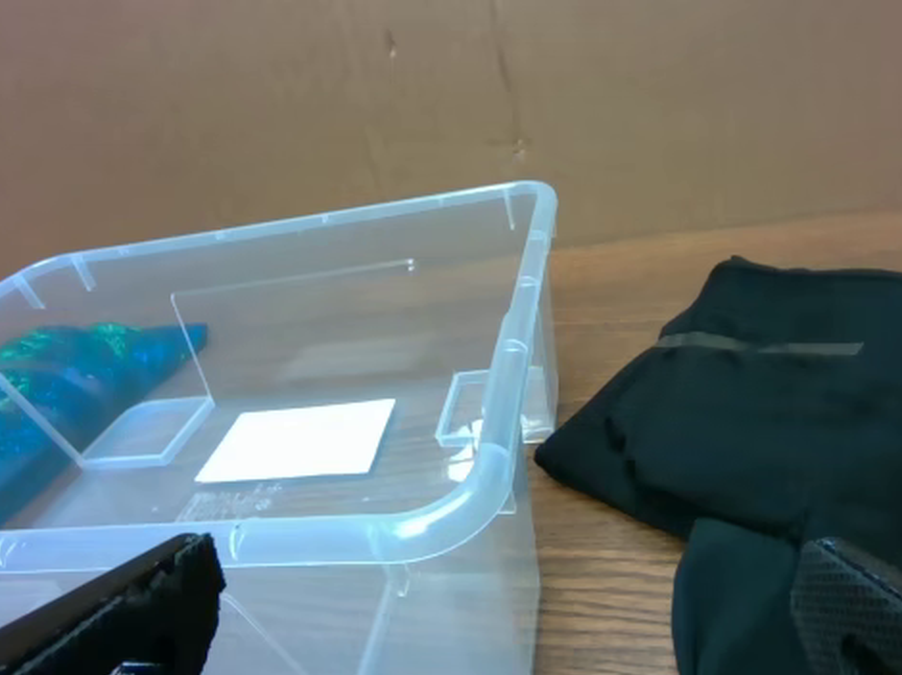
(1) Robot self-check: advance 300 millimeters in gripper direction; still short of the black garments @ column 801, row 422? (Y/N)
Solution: N
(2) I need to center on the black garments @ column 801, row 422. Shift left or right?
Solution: Right
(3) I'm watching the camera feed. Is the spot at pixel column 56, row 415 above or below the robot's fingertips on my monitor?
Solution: Above
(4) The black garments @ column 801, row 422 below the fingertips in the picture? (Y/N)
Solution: N
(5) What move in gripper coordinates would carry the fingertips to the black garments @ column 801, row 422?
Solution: 136 millimeters right; 83 millimeters down; 177 millimeters forward
